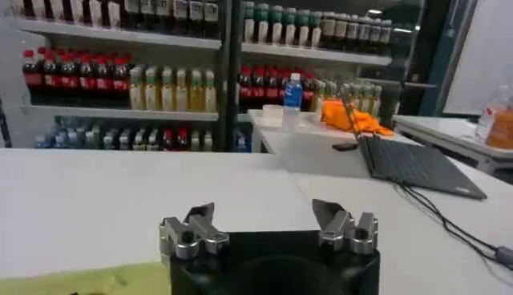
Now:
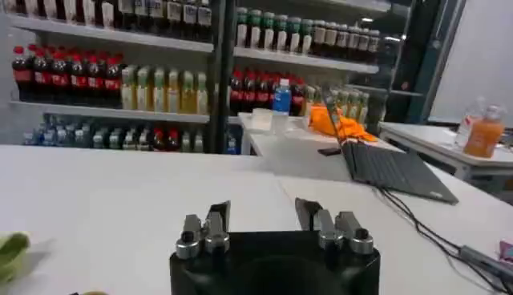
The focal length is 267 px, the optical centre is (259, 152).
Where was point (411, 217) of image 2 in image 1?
[438, 215]
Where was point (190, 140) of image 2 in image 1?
[199, 139]
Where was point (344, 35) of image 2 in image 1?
[354, 27]
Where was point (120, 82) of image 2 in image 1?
[128, 82]
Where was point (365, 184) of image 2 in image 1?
[385, 181]
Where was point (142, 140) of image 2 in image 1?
[151, 140]
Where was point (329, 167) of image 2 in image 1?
[345, 163]
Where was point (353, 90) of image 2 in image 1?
[364, 83]
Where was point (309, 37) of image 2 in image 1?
[318, 29]
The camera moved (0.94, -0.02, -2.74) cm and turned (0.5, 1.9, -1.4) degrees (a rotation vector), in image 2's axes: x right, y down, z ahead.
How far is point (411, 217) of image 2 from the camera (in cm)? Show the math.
Match in image 1: (438, 215)
Lens distortion: small
Corrected for the turn = (438, 215) rotated by (-0.5, -1.9, 1.4) degrees = (424, 220)
Parallax in x = 424 - 411 = 13 px
Pixels from centre = 424 - 259 = 165 px
Depth = (focal length * move right - pixels from centre * move ahead) / parallax = (267 * 0.94 - 165 * (-2.74)) / 13 = (250.98 - (-452.1)) / 13 = 703.08 / 13 = 54.1 cm
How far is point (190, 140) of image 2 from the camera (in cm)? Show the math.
Match in image 1: (199, 139)
Lens distortion: small
Corrected for the turn = (199, 139) rotated by (-0.5, -1.9, 1.4) degrees = (190, 140)
Parallax in x = 190 - 190 = 0 px, too small to triangulate
Depth by eye ≈ 149.7 cm
